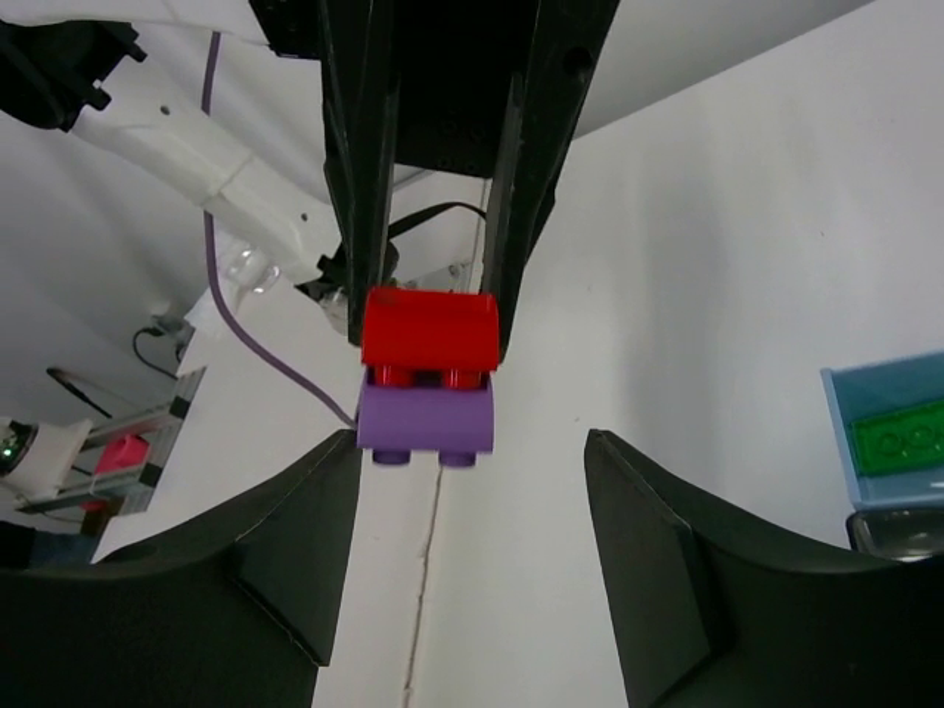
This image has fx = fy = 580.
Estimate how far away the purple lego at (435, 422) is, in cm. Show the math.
Real size ≈ 3.0 cm
Edges: (359, 421), (493, 424)
Size in the image = √((493 - 359)² + (424 - 421)²) = 134 px
Distance = focal length · real size / size in the image = 580 · 3.0 / 134 = 13.0 cm
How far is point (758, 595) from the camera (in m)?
0.061
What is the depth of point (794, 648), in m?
0.055
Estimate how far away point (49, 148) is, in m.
0.981
